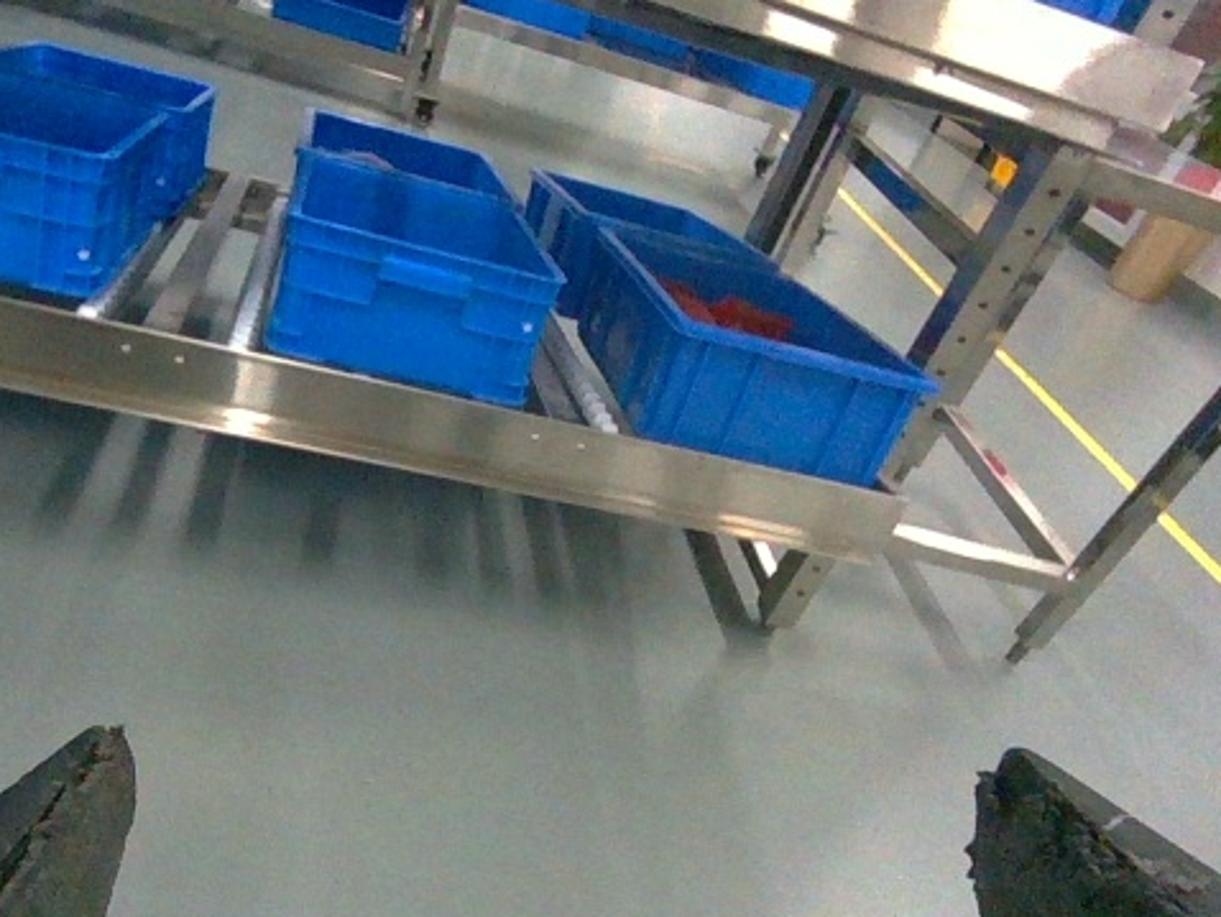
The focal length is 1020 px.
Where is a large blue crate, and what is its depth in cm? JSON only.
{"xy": [417, 282], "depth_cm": 113.4}
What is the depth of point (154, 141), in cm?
136.0
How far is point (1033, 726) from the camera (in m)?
1.590
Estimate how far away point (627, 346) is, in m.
1.373
